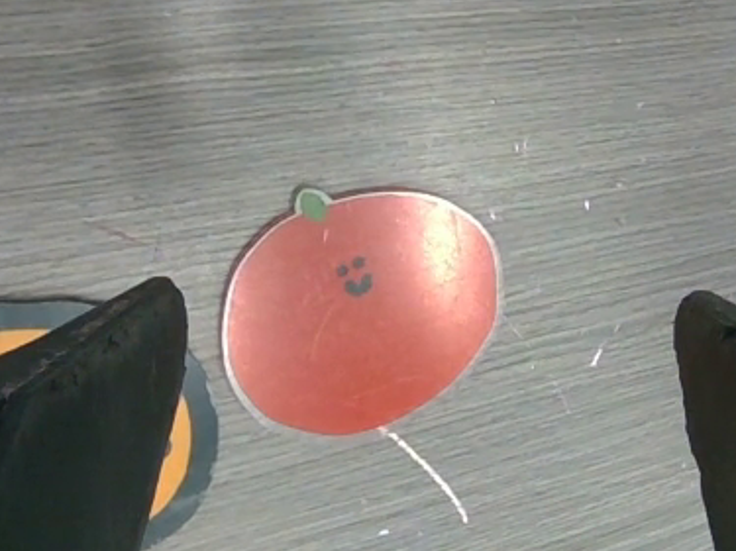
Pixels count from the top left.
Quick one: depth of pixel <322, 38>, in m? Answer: Around 0.226 m.
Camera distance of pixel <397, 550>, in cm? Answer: 29.7 cm.
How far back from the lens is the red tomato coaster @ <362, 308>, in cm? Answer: The depth is 25.9 cm.
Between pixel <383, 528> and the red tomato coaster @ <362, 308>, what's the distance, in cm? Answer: I get 8.2 cm.
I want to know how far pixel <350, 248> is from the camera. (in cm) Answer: It's about 25.0 cm away.
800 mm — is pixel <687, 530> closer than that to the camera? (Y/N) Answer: Y
